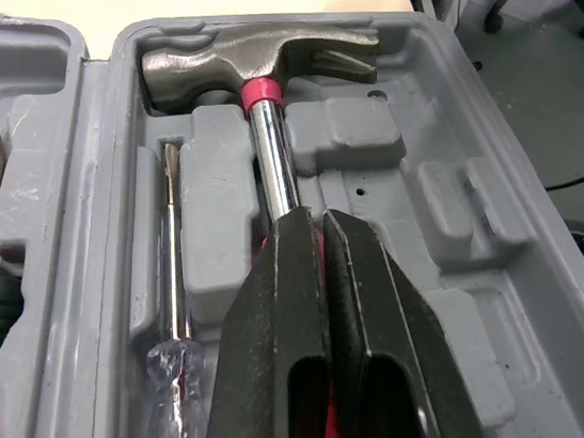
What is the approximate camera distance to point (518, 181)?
0.13 metres

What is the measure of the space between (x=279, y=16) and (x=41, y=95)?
8.6 centimetres

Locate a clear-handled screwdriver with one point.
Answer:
(174, 322)

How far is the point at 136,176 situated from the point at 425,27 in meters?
0.12

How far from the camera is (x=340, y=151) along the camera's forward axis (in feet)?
0.42

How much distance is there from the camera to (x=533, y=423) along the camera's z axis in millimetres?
96

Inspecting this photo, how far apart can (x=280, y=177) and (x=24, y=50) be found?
10.6cm

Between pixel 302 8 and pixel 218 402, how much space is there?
190mm

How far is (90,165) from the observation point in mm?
120

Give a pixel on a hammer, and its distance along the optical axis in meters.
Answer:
(254,64), 0.139 meters

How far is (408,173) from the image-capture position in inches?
5.16

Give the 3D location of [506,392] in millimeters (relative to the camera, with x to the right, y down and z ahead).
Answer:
(49, 40, 92)

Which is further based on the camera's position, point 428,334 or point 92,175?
point 92,175

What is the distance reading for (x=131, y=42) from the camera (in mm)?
148

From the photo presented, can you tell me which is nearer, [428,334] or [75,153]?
[428,334]

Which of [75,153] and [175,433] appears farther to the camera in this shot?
[75,153]

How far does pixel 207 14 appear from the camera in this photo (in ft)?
0.64

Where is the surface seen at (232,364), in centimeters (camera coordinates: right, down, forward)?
(-0.8, 2.0, 5.8)

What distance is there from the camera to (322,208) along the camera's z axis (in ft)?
0.40
